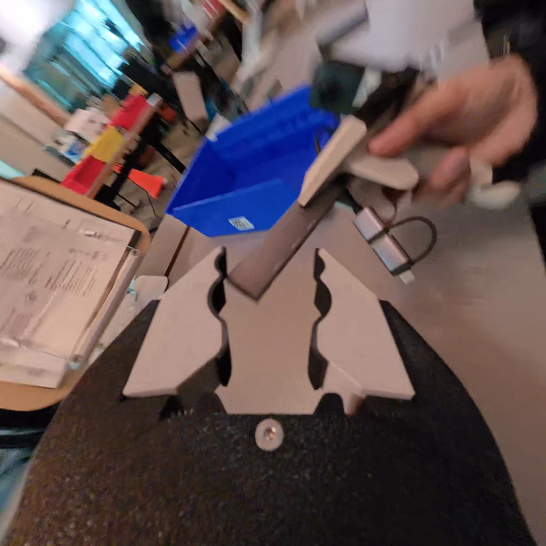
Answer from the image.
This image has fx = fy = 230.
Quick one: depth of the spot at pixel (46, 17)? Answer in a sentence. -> The picture puts the spot at pixel (46, 17) at a depth of 492.5 cm.
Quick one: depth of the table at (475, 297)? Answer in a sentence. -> The picture puts the table at (475, 297) at a depth of 21.6 cm.
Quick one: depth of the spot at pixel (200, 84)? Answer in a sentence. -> The picture puts the spot at pixel (200, 84) at a depth of 295.7 cm.
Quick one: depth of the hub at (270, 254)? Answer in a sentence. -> The picture puts the hub at (270, 254) at a depth of 14.0 cm.
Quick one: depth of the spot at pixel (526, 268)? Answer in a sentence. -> The picture puts the spot at pixel (526, 268) at a depth of 20.7 cm.
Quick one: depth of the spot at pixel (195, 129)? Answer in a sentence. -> The picture puts the spot at pixel (195, 129) at a depth of 346.8 cm.
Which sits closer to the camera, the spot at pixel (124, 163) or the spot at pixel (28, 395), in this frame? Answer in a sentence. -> Between the spot at pixel (124, 163) and the spot at pixel (28, 395), the lens is nearest to the spot at pixel (28, 395).
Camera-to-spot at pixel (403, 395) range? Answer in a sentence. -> The spot at pixel (403, 395) appears at a camera distance of 6.1 cm.
